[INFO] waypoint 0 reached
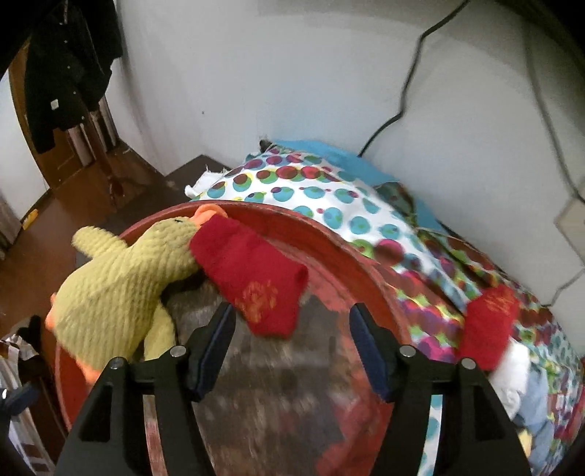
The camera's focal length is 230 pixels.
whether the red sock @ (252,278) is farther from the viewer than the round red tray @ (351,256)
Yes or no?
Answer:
no
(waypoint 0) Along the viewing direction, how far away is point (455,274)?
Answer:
roughly 21.9 centimetres
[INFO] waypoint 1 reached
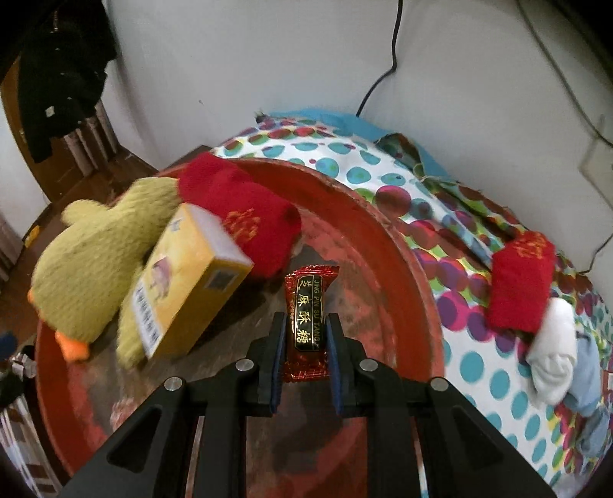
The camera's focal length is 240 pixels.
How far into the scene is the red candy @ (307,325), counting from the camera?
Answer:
roughly 11.1 centimetres
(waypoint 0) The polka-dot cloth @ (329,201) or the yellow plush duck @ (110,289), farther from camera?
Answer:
the polka-dot cloth
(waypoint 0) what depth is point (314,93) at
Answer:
roughly 27.7 centimetres
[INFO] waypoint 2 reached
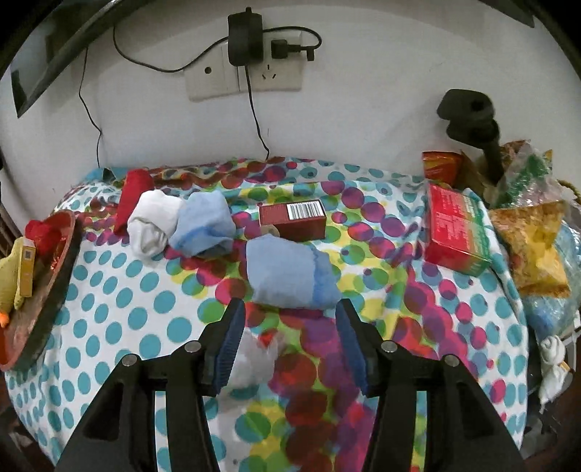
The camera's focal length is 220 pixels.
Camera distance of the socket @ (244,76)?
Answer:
roughly 22.9 centimetres
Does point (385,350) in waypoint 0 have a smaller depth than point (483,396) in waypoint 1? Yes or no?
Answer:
yes
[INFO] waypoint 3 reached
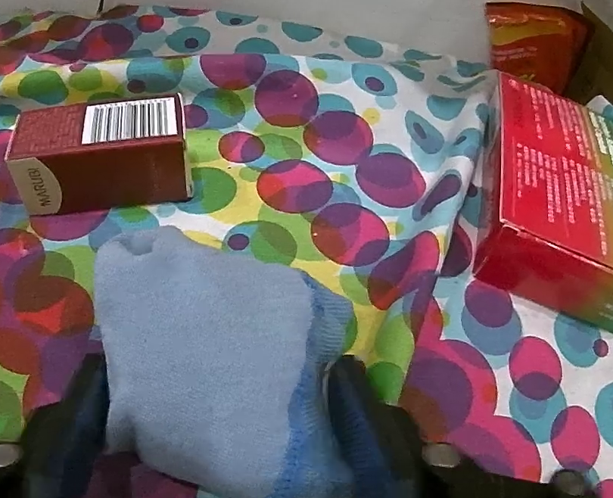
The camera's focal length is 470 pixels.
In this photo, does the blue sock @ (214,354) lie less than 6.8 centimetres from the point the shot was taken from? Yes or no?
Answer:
no
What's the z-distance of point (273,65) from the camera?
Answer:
roughly 19.5 centimetres
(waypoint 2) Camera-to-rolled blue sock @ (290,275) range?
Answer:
roughly 15.0 centimetres
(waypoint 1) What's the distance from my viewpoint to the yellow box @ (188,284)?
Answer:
roughly 10.6 centimetres
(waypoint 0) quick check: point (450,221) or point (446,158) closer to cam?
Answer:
point (446,158)
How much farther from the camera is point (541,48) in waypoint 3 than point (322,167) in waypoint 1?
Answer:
3.6 centimetres
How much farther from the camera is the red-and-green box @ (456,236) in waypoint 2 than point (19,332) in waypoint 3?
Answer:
5.6 centimetres
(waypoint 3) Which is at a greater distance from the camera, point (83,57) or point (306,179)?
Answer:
point (83,57)
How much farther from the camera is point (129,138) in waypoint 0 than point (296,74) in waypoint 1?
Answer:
99.6 centimetres
